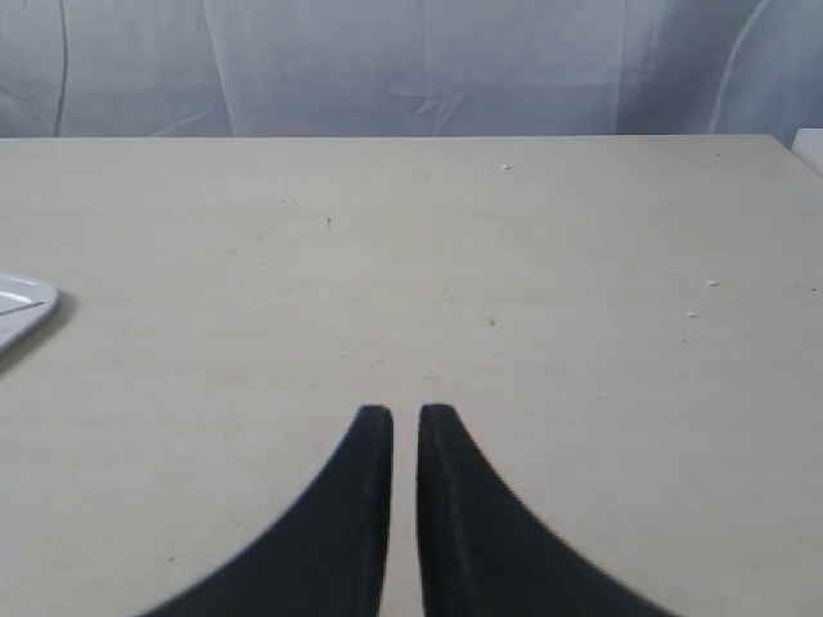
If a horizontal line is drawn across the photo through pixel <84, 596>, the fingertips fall above it.
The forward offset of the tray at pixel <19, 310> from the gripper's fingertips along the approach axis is 30.5cm.
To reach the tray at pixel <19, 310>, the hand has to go left.
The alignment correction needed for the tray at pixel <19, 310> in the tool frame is 26.3cm to the left and 9.9cm down.
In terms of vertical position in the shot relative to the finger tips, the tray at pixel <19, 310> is further up.
